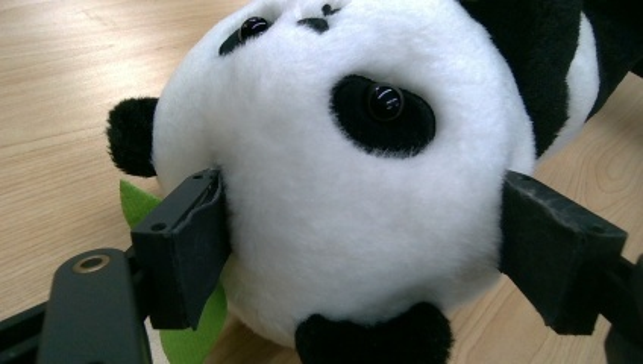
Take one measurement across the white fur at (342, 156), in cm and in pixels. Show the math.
True size ~ 8.2 cm
Edge pixels: (226, 184), (526, 114)
Size in the image = sqrt((526 - 226)**2 + (184 - 114)**2) = 308 px
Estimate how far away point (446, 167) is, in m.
0.08
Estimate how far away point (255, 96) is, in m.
0.08
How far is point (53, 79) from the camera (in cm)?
19.1
